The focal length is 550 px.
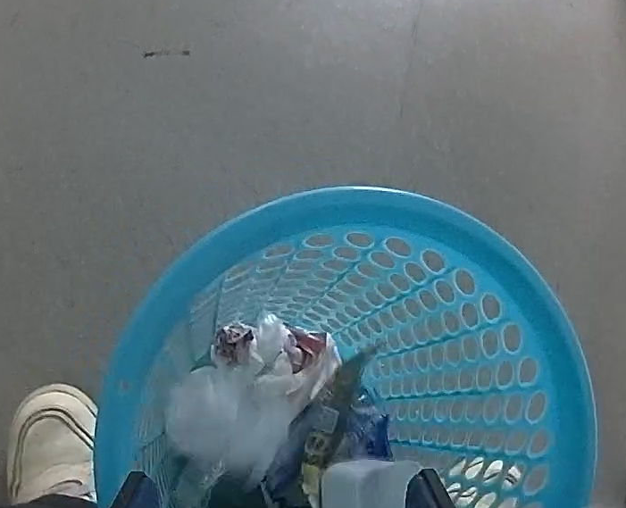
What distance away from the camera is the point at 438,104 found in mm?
609

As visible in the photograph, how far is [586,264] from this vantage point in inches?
24.42

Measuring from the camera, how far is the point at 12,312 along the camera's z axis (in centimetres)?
42.7

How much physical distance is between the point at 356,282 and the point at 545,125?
1.459ft

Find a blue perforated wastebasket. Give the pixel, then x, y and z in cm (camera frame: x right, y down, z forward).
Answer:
[499, 333], at (11.3, 4.5, 31.6)

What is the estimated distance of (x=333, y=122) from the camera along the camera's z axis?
22.16 inches

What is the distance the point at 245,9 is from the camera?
0.571 metres

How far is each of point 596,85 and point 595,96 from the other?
0.026m

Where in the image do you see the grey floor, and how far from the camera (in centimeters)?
[187,29], 54.5 centimeters

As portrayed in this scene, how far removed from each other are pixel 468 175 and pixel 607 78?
0.365 m

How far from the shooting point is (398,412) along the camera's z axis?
1.478 feet

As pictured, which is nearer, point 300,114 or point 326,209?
point 326,209

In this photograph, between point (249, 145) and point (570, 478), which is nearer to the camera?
point (570, 478)

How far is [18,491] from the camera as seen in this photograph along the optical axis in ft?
1.164

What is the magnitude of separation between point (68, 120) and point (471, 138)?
1.421 ft

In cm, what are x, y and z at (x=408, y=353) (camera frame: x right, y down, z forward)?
(7.3, 7.5, 41.1)

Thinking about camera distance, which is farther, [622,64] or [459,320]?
[622,64]

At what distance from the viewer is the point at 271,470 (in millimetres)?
391

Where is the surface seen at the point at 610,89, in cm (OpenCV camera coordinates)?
(44.8, -26.7, 72.6)

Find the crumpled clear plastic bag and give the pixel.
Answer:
(227, 422)
